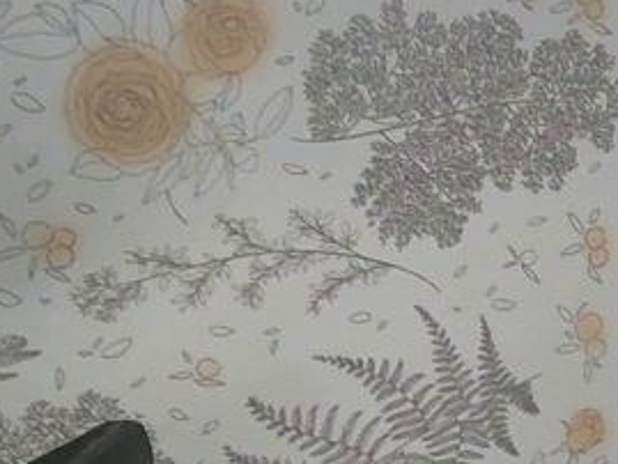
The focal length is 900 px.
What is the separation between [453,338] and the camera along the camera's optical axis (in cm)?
34.5

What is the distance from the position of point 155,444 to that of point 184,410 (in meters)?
0.016

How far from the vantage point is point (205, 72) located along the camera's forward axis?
0.315 metres

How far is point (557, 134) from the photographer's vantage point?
1.153ft

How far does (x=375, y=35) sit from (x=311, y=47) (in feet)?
0.079

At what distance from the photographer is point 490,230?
0.346 metres

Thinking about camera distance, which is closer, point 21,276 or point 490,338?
point 21,276

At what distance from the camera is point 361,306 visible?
0.334m

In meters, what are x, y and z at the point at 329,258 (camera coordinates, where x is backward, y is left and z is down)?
(-0.330, -0.008, 0.010)

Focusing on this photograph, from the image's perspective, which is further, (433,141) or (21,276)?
(433,141)

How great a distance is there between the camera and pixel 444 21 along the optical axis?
1.104 feet

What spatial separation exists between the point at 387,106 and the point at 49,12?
116 millimetres

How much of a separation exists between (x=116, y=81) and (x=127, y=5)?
24 mm

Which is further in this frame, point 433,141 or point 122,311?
point 433,141

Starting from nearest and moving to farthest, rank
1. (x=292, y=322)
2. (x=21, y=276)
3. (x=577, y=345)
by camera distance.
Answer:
(x=21, y=276), (x=292, y=322), (x=577, y=345)

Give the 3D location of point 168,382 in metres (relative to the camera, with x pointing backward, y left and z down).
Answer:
(-0.316, 0.048, 0.053)

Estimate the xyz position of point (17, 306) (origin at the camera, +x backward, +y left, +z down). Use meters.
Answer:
(-0.302, 0.094, 0.025)

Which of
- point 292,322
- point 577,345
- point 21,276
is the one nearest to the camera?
point 21,276

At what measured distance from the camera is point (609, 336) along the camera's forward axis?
363mm

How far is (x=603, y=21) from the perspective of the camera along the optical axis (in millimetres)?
354

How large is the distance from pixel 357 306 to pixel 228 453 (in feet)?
0.233

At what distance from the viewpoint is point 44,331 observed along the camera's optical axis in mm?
305

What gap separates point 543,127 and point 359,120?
0.247ft
